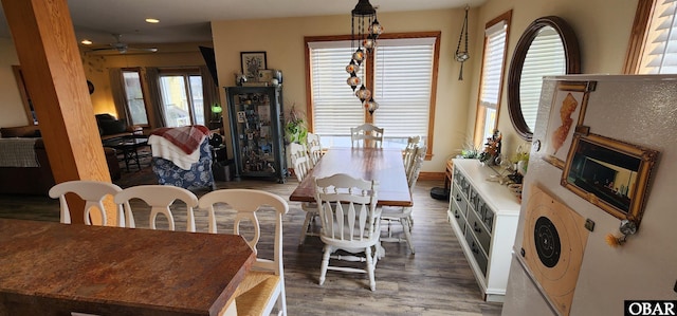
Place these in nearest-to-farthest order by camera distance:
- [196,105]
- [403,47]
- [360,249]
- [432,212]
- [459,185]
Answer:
1. [360,249]
2. [459,185]
3. [432,212]
4. [403,47]
5. [196,105]

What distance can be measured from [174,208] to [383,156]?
269 centimetres

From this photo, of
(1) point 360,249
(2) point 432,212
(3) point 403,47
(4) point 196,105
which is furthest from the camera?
(4) point 196,105

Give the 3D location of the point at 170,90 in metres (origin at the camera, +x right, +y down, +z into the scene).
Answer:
(-4.30, -1.74, 7.36)

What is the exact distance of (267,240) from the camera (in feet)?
9.14

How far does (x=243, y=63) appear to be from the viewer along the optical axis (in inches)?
172

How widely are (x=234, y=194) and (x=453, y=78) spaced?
3539 millimetres

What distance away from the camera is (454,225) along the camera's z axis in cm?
289

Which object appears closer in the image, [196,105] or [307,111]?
[307,111]

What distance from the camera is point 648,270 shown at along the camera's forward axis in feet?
2.38

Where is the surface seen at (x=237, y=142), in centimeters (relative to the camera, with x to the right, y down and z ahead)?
(-157, -25, 446)

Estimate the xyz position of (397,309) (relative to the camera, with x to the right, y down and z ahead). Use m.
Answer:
(0.40, 1.02, 1.94)

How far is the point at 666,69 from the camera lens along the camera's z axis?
1.22m

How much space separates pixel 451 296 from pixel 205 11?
410 cm

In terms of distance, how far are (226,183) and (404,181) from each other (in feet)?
10.4

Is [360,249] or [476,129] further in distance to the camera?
[476,129]

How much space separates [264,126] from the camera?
177 inches

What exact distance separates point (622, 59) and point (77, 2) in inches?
188

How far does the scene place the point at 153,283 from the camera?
0.82 metres

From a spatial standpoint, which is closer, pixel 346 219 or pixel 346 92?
pixel 346 219

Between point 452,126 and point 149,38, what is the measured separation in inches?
237

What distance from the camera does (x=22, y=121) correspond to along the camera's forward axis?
5879 mm

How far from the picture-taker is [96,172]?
2.30 meters
